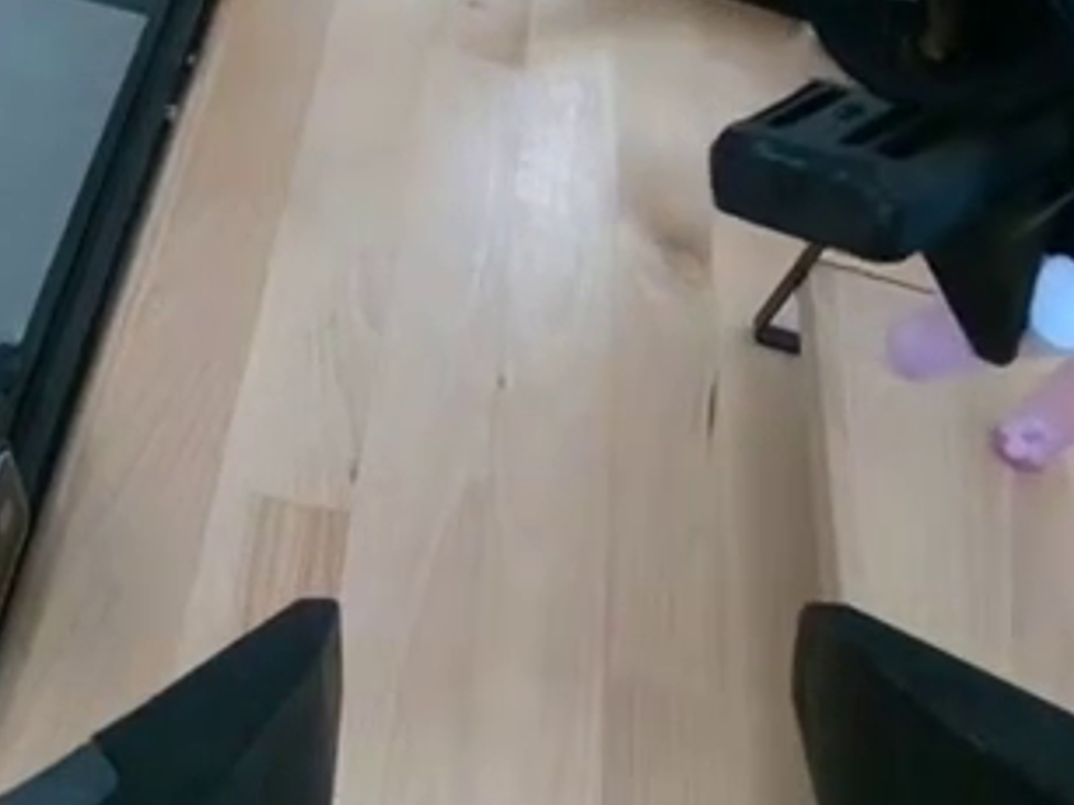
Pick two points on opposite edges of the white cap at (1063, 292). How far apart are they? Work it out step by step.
Real size ≈ 2.8 cm
Opposite edges: (1063, 257), (1063, 355)
Size in pixels = 355 − 257 = 98 px
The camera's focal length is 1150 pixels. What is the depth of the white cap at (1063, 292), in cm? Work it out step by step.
Distance from the camera = focal length × real size ÷ size in pixels = 1150 × 2.8 ÷ 98 = 32.9 cm
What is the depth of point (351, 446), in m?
0.41
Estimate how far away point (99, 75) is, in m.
1.56
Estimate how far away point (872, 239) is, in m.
0.24
